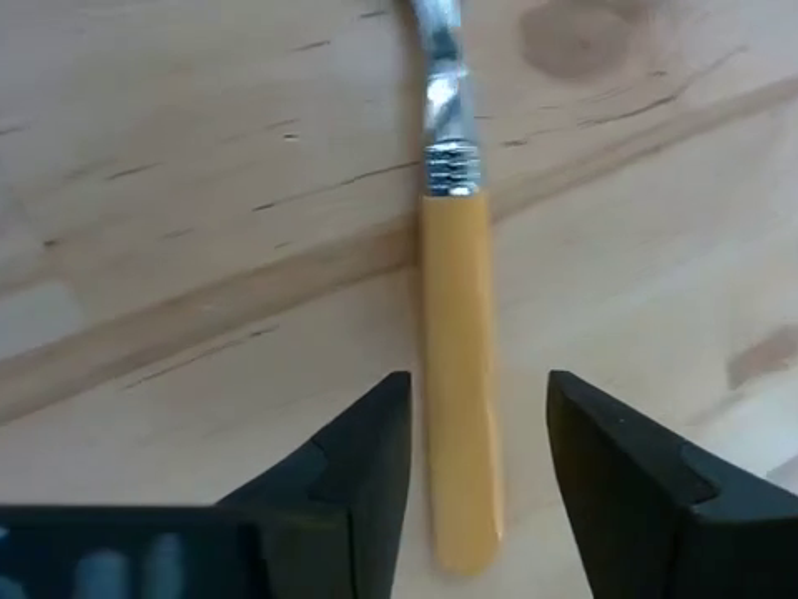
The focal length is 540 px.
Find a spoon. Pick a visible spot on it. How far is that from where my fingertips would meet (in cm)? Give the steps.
Where the fingertips would meet: at (487, 398), depth ≈ 11.0 cm
Spoon: at (459, 366), depth ≈ 11.9 cm
Ahead = object depth - fingertip depth = 11.9 - 11.0 = 0.9 cm
Right of the fingertips ≈ -0.5 cm
Down from the fingertips ≈ -0.5 cm
Distance = √(ahead² + right² + down²) = √(0.9² + (-0.5)² + (-0.5)²) = 1.1 cm
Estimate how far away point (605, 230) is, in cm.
13.4
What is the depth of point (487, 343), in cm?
12.1
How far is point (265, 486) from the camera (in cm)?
6.2
